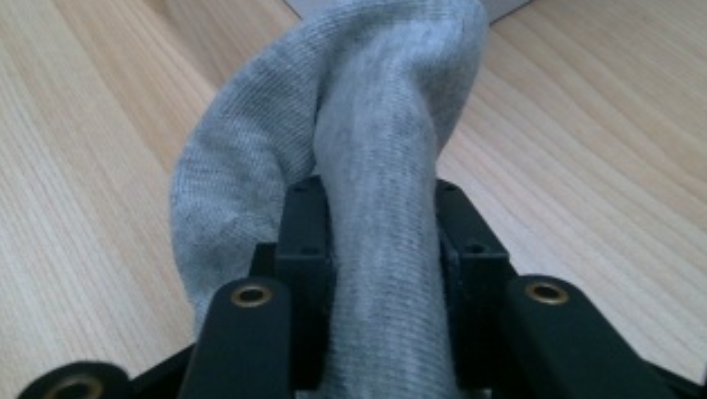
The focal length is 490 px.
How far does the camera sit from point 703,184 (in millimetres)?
189

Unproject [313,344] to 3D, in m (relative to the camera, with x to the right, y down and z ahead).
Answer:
(-0.006, 0.022, 0.076)

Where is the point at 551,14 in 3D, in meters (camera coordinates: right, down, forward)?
(0.090, -0.085, 0.224)

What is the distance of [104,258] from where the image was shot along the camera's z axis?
164 mm

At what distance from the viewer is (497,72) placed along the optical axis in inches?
8.15

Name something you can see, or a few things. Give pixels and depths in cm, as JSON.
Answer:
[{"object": "sock", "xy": [362, 205], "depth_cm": 8.1}]

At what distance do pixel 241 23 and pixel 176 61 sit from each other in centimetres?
3.4

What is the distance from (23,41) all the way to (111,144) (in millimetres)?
72

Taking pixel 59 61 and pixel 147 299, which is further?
pixel 59 61

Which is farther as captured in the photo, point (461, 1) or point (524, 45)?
point (524, 45)

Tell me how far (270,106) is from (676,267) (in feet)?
0.51

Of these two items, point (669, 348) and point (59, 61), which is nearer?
point (669, 348)

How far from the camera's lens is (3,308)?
155mm

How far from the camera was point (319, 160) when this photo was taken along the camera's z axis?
9.8 centimetres

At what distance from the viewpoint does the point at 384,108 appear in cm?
8.7

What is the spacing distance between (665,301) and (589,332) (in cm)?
13.0

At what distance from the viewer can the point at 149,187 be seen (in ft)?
0.58

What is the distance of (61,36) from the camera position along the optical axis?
20.5cm
